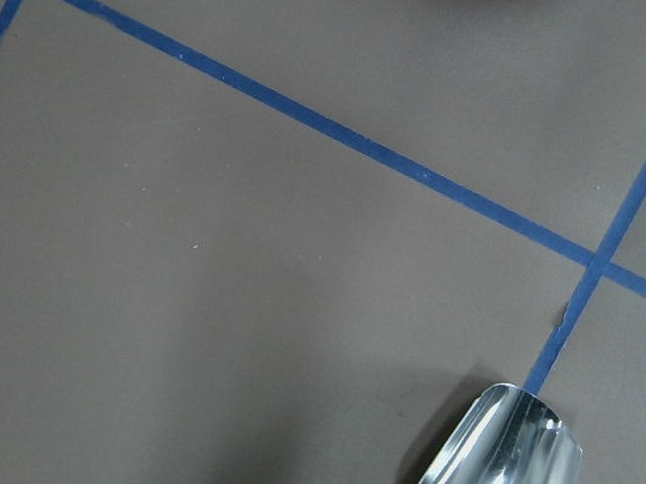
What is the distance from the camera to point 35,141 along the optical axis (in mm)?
351

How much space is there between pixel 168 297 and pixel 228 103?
0.417ft

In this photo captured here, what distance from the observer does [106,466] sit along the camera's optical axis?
1.171 ft

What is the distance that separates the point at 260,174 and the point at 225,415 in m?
0.152

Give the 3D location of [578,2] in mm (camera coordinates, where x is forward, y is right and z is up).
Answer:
(329, 155, 145)

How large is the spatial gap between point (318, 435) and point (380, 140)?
0.187 m

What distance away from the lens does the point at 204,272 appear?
34.9cm

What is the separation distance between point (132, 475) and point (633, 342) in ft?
1.055

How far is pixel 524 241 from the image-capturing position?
337 millimetres

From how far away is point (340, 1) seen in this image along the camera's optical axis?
33.7cm

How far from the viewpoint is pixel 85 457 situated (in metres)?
0.357

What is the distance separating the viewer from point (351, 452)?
34.8cm

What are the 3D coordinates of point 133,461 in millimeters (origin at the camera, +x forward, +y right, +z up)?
(356, -119, -139)

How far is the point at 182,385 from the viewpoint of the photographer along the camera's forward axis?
352 millimetres

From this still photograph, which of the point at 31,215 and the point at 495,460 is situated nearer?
the point at 495,460

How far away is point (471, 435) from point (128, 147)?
0.271 m

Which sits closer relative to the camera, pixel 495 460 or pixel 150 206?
pixel 495 460

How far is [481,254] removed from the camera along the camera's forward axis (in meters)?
0.339

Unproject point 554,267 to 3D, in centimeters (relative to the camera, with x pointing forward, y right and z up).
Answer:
(33.6, 14.1, -1.6)

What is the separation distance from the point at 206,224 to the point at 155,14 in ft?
0.442
